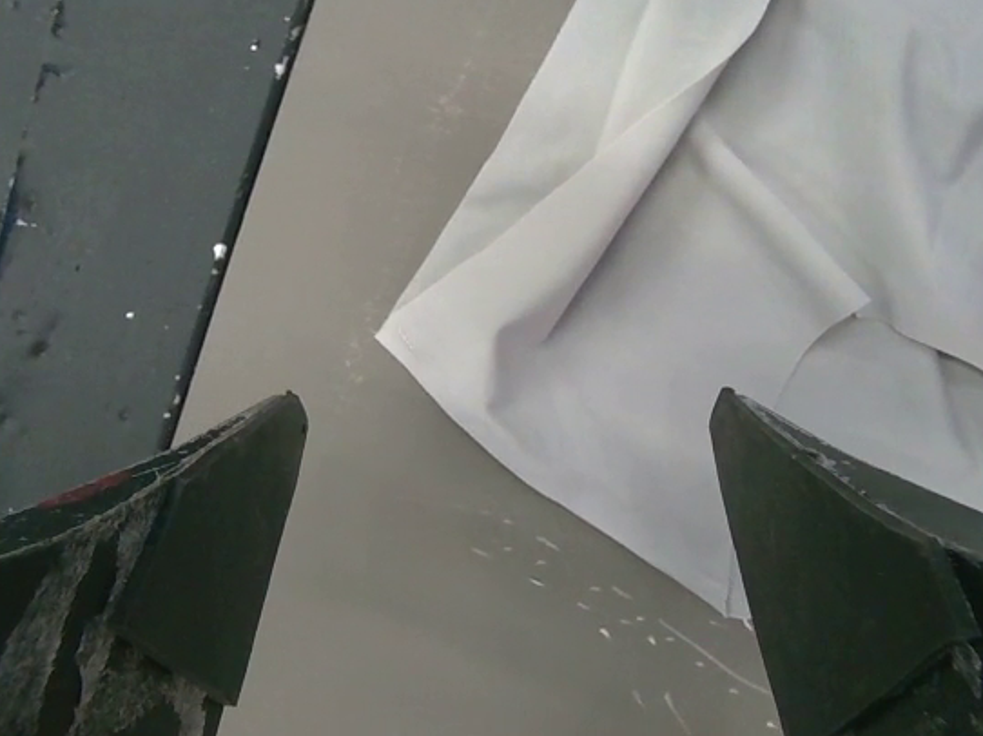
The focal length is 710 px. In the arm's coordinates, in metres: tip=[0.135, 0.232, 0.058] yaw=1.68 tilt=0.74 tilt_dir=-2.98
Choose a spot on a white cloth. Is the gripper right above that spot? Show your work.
White cloth: pixel (791, 174)
Spot straight below the gripper: (517, 365)
Offset right in the image ≈ 0.072 m
Offset up in the image ≈ 0.053 m
Image right, in the arm's axes = (cos(yaw), sin(yaw)) = (cos(1.68), sin(1.68)) = (-0.109, 0.994)
Image up, in the arm's axes = (-sin(yaw), cos(yaw)) = (-0.994, -0.109)
Move = offset right · image right + offset up · image up = 0.072 · (-0.109, 0.994) + 0.053 · (-0.994, -0.109) = (-0.061, 0.066) m
Goal = tip + move = (0.135, 0.232) + (-0.061, 0.066) = (0.074, 0.298) m
Distance to move = √((-0.061)² + 0.066²) = 0.090 m
Lined up (within 0.02 m)? 0.090 ≥ 0.02, so no
